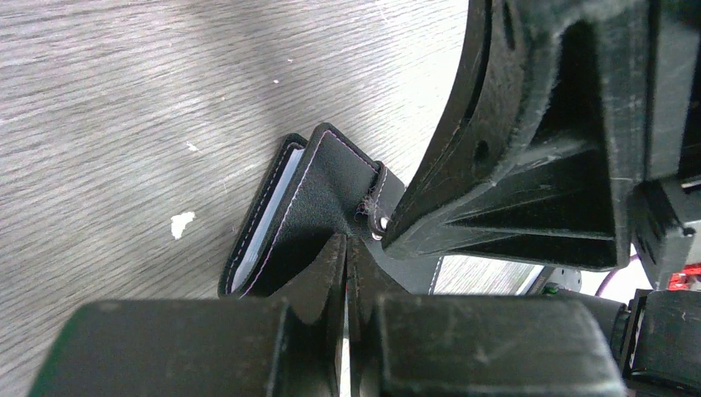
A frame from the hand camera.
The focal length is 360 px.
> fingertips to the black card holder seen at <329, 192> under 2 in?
yes
